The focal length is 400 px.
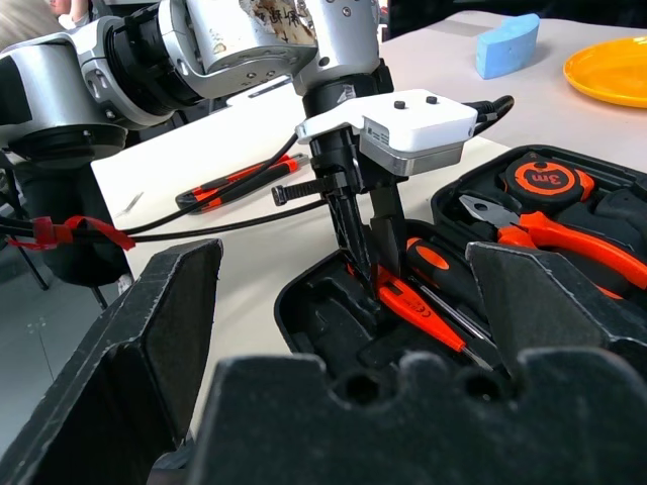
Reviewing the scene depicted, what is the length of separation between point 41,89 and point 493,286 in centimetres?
26.2

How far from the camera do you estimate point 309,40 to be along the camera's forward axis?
0.705 ft

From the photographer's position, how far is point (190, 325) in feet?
0.250

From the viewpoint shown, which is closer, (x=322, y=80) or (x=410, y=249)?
(x=322, y=80)

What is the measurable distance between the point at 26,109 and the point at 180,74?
94mm

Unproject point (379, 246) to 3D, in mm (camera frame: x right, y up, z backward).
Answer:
(41, -4, -269)

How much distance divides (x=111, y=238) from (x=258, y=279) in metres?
0.115

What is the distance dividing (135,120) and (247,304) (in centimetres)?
15.1

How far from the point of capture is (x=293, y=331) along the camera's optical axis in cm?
26.4

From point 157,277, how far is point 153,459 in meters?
0.030

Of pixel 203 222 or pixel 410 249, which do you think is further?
pixel 203 222

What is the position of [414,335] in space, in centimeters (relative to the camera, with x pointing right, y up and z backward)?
(6.0, -5.9, -24.8)

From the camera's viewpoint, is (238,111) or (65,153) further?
(238,111)

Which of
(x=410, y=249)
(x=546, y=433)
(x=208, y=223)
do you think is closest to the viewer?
(x=546, y=433)

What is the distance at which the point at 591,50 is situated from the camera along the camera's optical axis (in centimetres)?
50.2

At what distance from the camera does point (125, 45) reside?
0.220m

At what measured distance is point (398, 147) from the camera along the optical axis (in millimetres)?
176

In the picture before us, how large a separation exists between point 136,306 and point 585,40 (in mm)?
711

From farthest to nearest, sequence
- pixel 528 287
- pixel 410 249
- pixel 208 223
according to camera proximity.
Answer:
pixel 208 223
pixel 410 249
pixel 528 287

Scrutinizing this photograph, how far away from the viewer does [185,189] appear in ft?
1.547

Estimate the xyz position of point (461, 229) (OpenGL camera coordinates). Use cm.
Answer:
(10.4, 0.7, -29.1)

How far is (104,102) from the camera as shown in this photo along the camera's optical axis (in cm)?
23.8

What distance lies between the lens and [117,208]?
1.555 ft
